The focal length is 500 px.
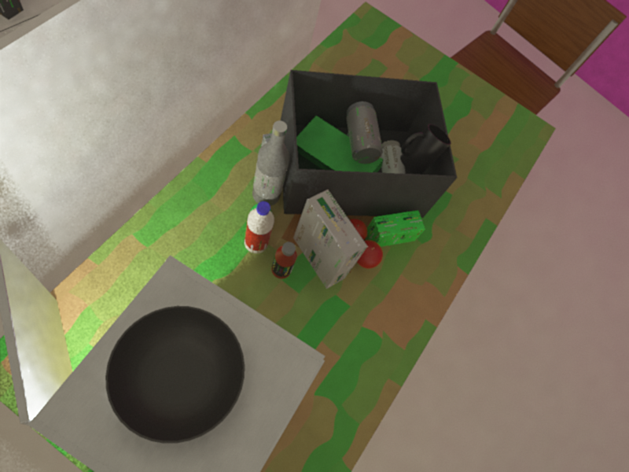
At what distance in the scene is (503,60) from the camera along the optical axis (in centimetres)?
223.3

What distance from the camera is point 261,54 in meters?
1.733

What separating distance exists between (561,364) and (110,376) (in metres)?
2.038

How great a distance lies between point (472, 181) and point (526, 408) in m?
1.110

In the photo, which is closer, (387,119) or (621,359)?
(387,119)

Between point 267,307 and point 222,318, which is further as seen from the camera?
point 267,307

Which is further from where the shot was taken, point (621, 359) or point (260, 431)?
point (621, 359)

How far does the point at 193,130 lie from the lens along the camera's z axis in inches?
64.98

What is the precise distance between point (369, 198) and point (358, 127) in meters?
0.187

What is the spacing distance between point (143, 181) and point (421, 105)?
88.5 cm

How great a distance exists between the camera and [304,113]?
4.668ft

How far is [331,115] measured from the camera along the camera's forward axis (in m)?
1.437

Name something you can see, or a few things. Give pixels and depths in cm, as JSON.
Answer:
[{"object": "bowl", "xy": [174, 374], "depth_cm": 77.1}, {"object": "mug", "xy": [424, 149], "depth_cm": 124.1}, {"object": "jar", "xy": [364, 133], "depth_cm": 127.5}, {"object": "box", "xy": [330, 149], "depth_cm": 134.7}]

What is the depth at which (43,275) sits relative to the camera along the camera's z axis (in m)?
1.425

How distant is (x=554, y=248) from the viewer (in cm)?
242.4

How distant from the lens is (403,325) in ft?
4.170

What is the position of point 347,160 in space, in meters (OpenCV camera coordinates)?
(0.087, -0.203, 1.334)

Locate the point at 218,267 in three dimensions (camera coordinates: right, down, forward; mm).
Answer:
(-240, 79, 1242)
